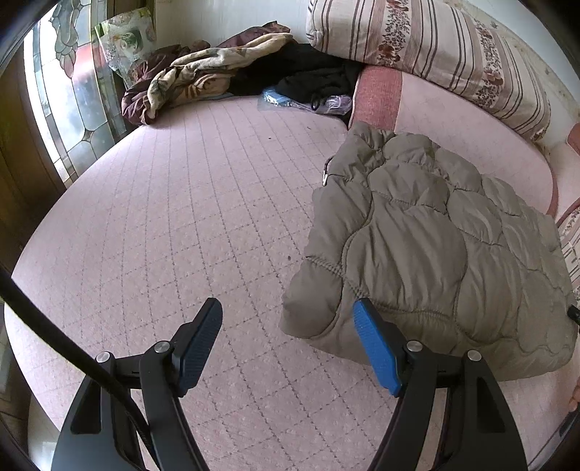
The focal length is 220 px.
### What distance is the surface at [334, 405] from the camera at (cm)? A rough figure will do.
~16 centimetres

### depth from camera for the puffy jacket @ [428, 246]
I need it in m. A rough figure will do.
~0.15 metres

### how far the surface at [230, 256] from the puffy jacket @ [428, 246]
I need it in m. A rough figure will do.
~0.20 metres

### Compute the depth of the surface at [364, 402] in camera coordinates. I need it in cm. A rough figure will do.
~16 centimetres

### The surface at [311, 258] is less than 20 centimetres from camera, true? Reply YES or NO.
YES

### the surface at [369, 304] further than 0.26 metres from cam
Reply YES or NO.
NO

